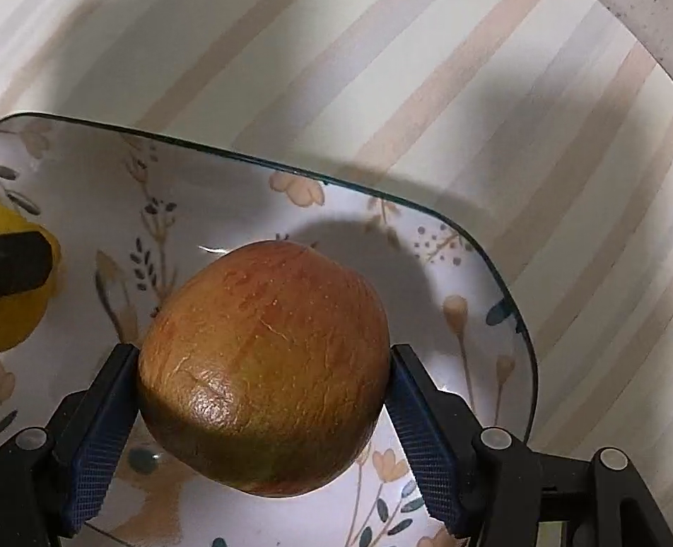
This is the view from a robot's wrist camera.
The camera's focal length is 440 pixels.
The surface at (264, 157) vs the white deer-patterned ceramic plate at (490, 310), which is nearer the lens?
The white deer-patterned ceramic plate at (490, 310).

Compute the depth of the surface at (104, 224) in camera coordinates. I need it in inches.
6.2 in.

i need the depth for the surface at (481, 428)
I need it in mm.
83 mm.

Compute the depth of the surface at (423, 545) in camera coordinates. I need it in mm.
142 mm.

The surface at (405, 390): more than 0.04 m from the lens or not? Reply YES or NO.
YES.

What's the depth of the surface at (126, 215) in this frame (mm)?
156 mm.

